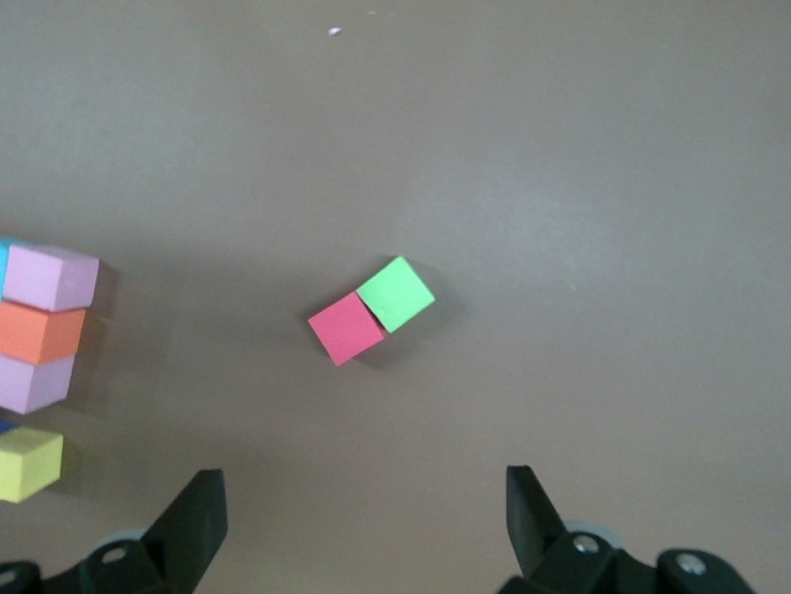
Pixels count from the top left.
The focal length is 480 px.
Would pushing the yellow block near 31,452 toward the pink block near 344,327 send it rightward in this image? Yes
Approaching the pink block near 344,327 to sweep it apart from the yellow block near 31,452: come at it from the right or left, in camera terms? Left
